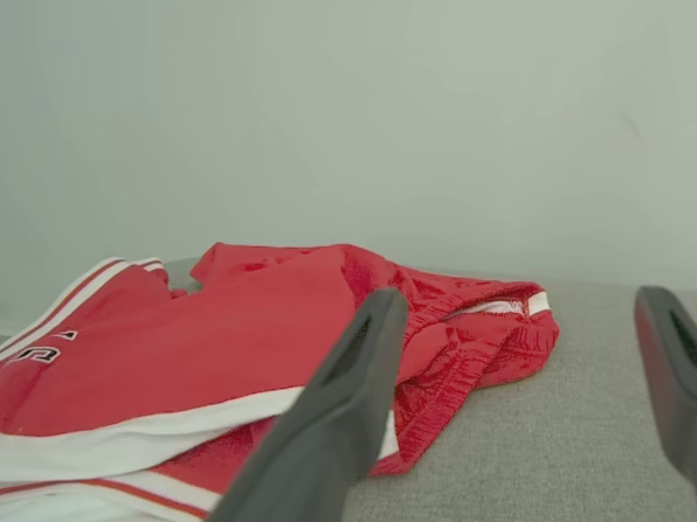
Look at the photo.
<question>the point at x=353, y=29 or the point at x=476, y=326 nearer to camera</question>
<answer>point at x=476, y=326</answer>
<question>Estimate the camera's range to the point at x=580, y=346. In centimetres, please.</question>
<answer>33</answer>
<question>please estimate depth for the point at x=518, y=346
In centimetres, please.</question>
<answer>30</answer>
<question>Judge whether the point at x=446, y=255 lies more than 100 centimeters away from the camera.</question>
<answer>nope</answer>
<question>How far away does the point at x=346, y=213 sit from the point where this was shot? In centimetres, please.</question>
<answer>70</answer>
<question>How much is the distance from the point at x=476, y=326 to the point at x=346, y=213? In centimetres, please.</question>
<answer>39</answer>
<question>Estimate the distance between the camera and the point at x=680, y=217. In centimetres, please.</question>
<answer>61</answer>
